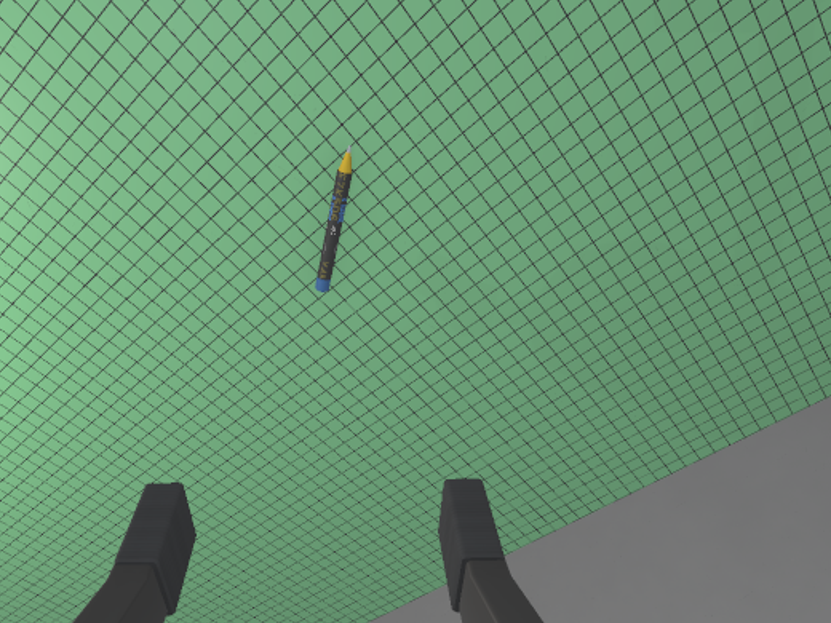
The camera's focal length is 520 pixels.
Follow the gripper's pointing line: does it get within 2 cm of the pen? (Y/N) Answer: Y.
In 3D, how far are the fingertips from the spot at x=414, y=435? Round it. Answer: About 33 cm.
Forward distance along the gripper's pointing direction, fingertips to the spot at x=518, y=232? Round it. Answer: About 25 cm.
If the gripper moves 10 cm in the direction it points, is it still short of the pen, or not? (Y/N) Answer: Y.
sideways offset the spot at x=3, y=277 vs gripper
Round it. Answer: 24 cm left.
